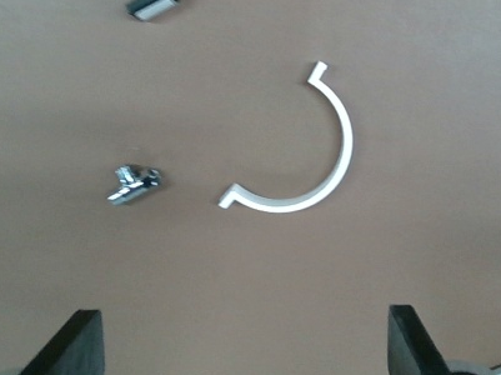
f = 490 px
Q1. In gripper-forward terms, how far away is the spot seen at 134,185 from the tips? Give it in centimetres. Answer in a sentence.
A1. For the fingertips to be even with the spot seen at 134,185, the arm must advance 38.1cm.

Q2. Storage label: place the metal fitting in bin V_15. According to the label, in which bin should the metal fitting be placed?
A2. The metal fitting should be placed in bin V_15.

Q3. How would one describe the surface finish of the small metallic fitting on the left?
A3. Smooth, shiny and reflective

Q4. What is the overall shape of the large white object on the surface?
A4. The white object is a curved arc with a short, angled tab at each end.

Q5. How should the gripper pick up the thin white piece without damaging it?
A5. The gripper should close gently across the narrow width of the piece and avoid bending it.

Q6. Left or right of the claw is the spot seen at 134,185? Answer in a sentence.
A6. Relative to the end effector, the spot seen at 134,185 falls on the left.

